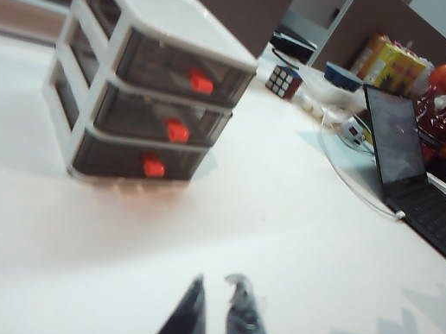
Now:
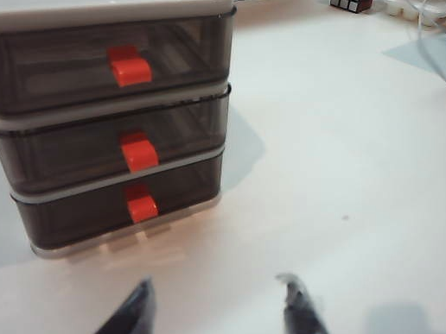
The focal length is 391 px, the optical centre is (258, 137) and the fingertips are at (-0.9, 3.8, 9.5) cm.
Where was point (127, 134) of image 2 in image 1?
[171, 118]
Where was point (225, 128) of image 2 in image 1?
[217, 136]
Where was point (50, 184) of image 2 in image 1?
[116, 130]
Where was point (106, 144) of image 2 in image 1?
[151, 119]
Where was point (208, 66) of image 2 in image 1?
[225, 96]
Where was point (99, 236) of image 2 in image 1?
[118, 178]
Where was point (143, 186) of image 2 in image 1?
[155, 155]
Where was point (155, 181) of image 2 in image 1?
[162, 155]
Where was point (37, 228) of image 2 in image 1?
[83, 157]
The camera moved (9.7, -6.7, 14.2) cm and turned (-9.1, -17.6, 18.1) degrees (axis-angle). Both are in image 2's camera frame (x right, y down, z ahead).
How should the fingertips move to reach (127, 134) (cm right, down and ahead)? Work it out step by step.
Same point in image 1: (171, 118)
Lens distortion: small
Corrected for the turn = (171, 118) rotated by (9.1, 17.6, -18.1) degrees = (279, 66)
Shift in x = 279 - 127 = 152 px
Pixels from centre = 279 - 258 = 21 px
Depth = (focal length × move right - pixels from centre × move ahead) / shift = (391 × 9.7 - 21 × 14.2) / 152 = (3792.7 - 298.2) / 152 = 3494.5 / 152 = 23.0 cm
Right of the camera = (x - centre x) × depth / focal length = (127 - 258) × 23.0 / 391 = -7.7 cm
Down from the camera = (y - centre y) × depth / focal length = (134 - 137) × 23.0 / 391 = -0.2 cm
From the fingertips = (right, down, depth) - fingertips = (-7.7, -0.2, 23.0) - (-0.9, 3.8, 9.5) = (-6.8, -4.0, 13.5) cm
Would the fingertips close on that exact spot? no
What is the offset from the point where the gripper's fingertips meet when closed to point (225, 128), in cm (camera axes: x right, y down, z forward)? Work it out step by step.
Same point in image 1: (217, 136)
Lens distortion: small
Corrected for the turn = (217, 136) rotated by (9.1, 17.6, -18.1) degrees = (328, 67)
Shift in x = 328 - 225 = 103 px
Pixels from centre = 328 - 258 = 70 px
Depth = (focal length × move right - pixels from centre × move ahead) / shift = (391 × 9.7 - 70 × 14.2) / 103 = (3792.7 - 994) / 103 = 2798.7 / 103 = 27.2 cm
Right of the camera = (x - centre x) × depth / focal length = (225 - 258) × 27.2 / 391 = -2.3 cm
Down from the camera = (y - centre y) × depth / focal length = (128 - 137) × 27.2 / 391 = -0.6 cm
From the fingertips = (right, down, depth) - fingertips = (-2.3, -0.6, 27.2) - (-0.9, 3.8, 9.5) = (-1.4, -4.4, 17.7) cm
Would the fingertips close on that exact spot? no
